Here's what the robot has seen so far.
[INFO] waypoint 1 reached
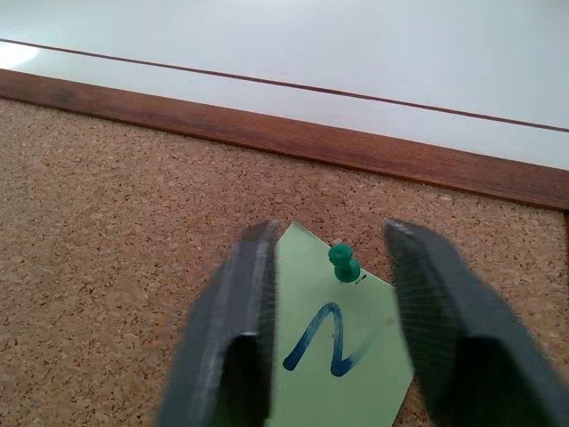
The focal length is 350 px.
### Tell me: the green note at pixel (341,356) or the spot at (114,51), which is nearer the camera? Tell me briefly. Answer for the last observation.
The green note at pixel (341,356).

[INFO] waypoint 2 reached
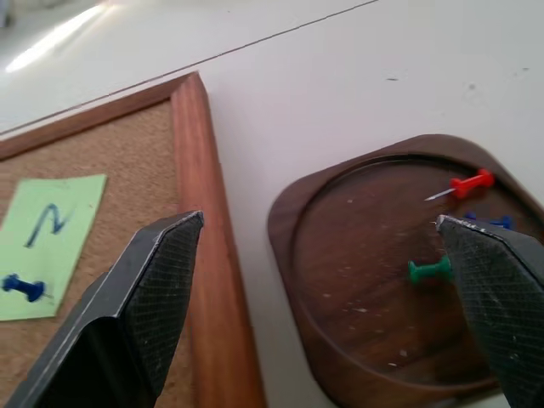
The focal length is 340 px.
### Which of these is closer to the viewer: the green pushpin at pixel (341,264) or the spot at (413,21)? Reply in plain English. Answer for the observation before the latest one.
The green pushpin at pixel (341,264), by the look of it.

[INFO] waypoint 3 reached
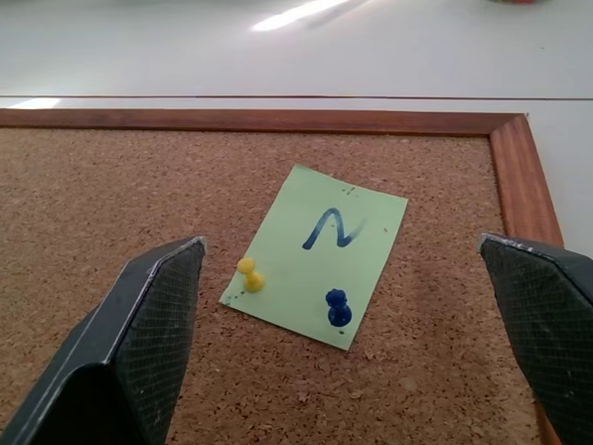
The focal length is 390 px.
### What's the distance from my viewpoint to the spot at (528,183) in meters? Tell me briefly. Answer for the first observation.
0.124m.

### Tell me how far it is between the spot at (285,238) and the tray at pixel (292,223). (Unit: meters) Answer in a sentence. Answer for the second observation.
I get 0.007m.

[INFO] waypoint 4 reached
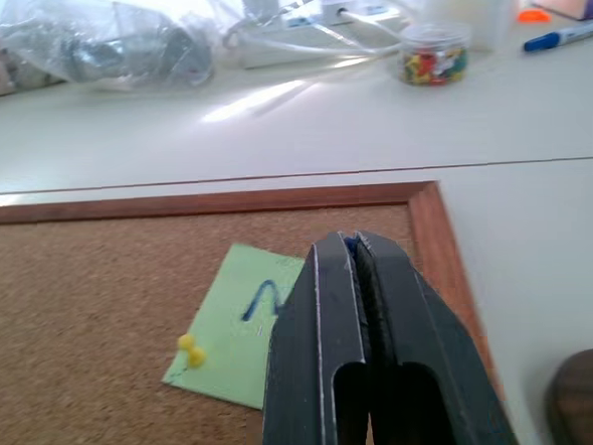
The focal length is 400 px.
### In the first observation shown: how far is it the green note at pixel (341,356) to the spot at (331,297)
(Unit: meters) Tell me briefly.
Close to 0.018m.

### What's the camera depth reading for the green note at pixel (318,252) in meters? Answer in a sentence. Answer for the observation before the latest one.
That's 0.153m.

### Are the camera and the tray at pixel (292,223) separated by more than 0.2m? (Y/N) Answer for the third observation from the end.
N

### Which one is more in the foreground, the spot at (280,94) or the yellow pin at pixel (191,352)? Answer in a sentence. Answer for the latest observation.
The yellow pin at pixel (191,352) sits closer.

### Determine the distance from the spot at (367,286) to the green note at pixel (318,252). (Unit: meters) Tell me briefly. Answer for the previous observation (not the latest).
Somewhere around 0.023m.

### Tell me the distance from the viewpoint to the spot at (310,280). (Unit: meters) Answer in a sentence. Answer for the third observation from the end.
That's 0.117m.

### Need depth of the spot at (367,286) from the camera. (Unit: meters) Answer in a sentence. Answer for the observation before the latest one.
It's roughly 0.140m from the lens.

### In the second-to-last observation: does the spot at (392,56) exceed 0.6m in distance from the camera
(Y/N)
N

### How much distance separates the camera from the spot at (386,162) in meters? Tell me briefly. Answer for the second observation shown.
Roughly 0.142m from the viewpoint.

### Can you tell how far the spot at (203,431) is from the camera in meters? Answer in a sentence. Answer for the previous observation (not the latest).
That's 0.113m.

